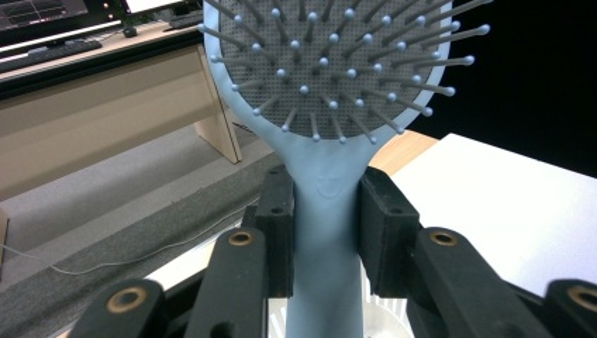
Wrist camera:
Operator: Which is closer to where the photo was taken from, point (x=325, y=89) or point (x=106, y=83)? Tell me briefly.
Robot: Pretty sure it's point (x=325, y=89).
Operator: i need the depth for point (x=190, y=140)
Answer in centimeters. No need to be exact. Tell me briefly.
Robot: Maybe 203cm.
Operator: How far is point (x=551, y=189) from me, looking through this camera? Answer in centimeters. No need to be exact. Tell me briefly.
Robot: Depth: 38cm.
Operator: Out of point (x=582, y=259) and point (x=271, y=28), which one is the farther away? Tell me briefly.
Robot: Point (x=582, y=259) is the more distant one.
